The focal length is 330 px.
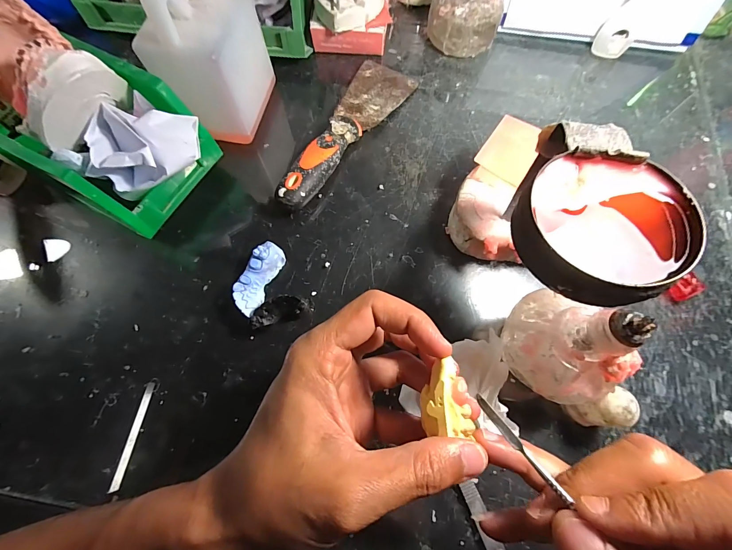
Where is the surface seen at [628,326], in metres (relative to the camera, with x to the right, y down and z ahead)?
(0.129, 0.025, 0.160)

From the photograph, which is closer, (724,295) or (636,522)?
(636,522)

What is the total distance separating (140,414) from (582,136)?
0.341 metres

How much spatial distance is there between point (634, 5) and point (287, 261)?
0.430 m

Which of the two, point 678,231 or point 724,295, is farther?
point 724,295

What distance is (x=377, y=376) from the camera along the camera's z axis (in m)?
0.193

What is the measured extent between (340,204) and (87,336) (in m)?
0.237

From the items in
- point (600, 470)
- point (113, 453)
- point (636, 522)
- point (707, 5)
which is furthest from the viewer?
point (707, 5)

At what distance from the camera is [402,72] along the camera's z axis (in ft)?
1.188

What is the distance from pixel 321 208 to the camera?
1.003ft

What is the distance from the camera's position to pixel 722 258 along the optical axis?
0.285 metres

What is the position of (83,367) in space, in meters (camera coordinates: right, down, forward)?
(-0.222, 0.072, 0.256)

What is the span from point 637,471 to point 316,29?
427 millimetres

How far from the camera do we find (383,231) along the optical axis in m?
0.297

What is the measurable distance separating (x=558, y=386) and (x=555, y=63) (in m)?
0.359

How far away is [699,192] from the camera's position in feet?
1.018

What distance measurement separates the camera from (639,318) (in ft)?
0.517

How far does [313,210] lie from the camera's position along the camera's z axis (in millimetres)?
305

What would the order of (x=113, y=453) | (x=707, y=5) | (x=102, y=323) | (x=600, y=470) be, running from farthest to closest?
(x=707, y=5)
(x=102, y=323)
(x=113, y=453)
(x=600, y=470)

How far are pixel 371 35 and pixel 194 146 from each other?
223mm

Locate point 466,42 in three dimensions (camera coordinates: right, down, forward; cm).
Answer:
(10.7, -24.6, 34.6)

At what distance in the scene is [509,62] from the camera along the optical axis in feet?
1.201

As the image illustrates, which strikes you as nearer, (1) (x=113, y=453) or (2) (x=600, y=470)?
(2) (x=600, y=470)
